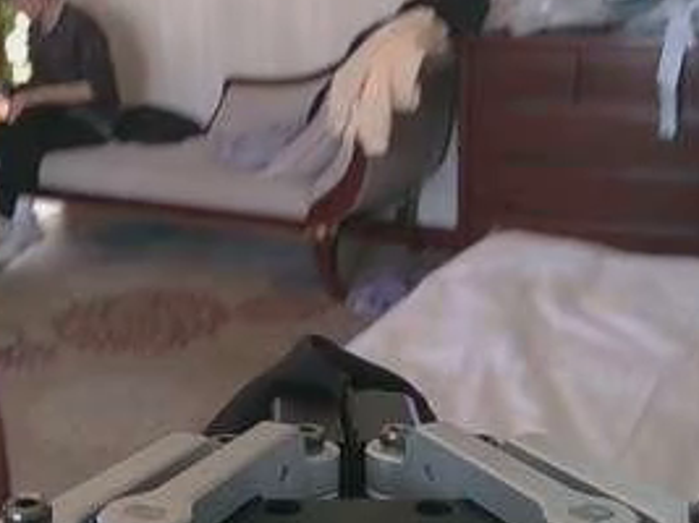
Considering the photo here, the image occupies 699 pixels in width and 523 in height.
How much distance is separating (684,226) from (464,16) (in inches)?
37.79

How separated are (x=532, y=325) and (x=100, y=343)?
1.94 m

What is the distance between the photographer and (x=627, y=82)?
124.90 inches

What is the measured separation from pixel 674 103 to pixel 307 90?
154.9 cm

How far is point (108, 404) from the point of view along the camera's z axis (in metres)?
2.76

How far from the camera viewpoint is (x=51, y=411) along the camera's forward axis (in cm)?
270.9

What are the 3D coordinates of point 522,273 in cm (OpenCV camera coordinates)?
(28.5, 1.6, 173.9)

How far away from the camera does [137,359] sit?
304.2cm

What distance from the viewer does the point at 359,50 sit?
331.5 centimetres

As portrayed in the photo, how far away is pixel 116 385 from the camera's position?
9.438ft

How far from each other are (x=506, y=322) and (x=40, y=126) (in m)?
2.92

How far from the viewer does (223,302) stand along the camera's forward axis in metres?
3.52

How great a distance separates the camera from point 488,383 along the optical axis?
1327 millimetres

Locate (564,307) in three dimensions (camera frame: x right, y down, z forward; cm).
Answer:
(32.5, 6.7, 160.4)

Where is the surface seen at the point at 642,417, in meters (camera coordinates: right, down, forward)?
(0.338, 0.179, 1.234)

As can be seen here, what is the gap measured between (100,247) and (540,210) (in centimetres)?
181.0

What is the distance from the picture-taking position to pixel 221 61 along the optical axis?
4405 millimetres

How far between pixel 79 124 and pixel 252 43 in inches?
31.81
